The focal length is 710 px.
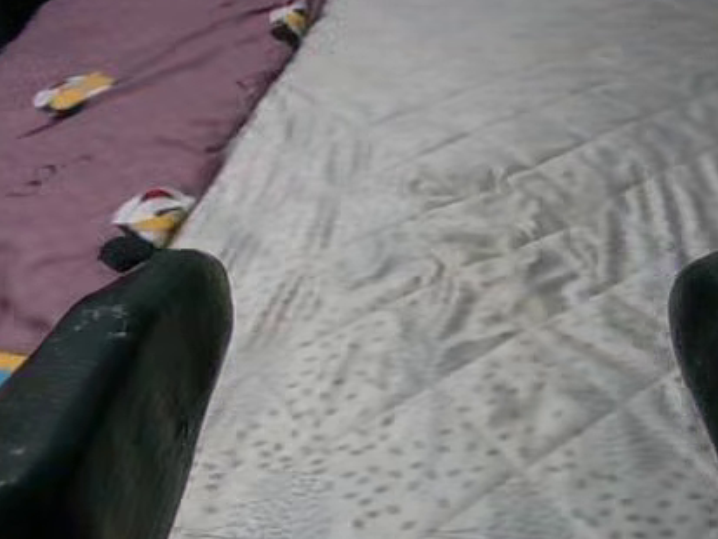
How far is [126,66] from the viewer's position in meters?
0.946

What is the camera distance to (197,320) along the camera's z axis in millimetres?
93

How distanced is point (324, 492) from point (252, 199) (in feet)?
1.162

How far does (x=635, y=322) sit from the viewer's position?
550mm

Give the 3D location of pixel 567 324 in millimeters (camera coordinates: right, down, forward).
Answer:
(166, 44, 555)

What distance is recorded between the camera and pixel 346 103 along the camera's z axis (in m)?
0.876

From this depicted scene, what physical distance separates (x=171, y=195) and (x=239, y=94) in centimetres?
22.4

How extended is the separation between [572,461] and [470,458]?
67mm

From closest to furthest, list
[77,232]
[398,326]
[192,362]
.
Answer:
1. [192,362]
2. [398,326]
3. [77,232]

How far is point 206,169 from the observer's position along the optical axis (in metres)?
0.766

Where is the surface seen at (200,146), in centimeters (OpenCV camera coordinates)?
(-17.4, -13.5, 79.0)

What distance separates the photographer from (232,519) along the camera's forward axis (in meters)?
0.457

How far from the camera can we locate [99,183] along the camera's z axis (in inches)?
28.94

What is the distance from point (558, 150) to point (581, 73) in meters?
0.200

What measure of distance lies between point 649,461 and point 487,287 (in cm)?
19.8

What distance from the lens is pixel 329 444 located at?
49.1 cm

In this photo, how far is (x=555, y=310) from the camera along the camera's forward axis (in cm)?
56.8

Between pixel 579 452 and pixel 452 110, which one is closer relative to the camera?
pixel 579 452

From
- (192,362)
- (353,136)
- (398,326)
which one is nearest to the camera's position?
(192,362)

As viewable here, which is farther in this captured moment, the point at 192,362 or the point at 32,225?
the point at 32,225

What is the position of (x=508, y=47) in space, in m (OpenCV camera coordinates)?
(0.210, -0.312, 0.975)

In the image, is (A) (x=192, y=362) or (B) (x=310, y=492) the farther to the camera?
(B) (x=310, y=492)

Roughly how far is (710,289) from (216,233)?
2.057ft
